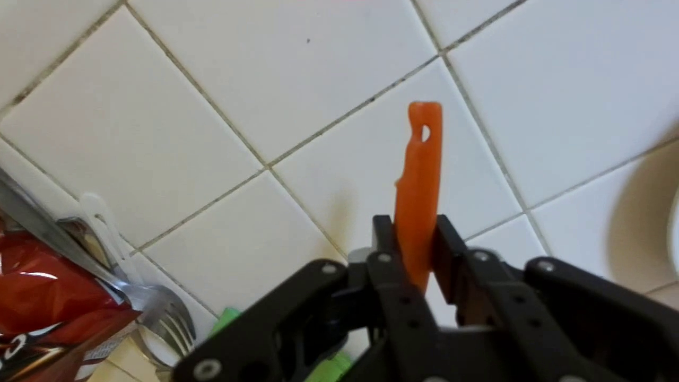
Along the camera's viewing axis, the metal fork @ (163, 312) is 27 cm out.
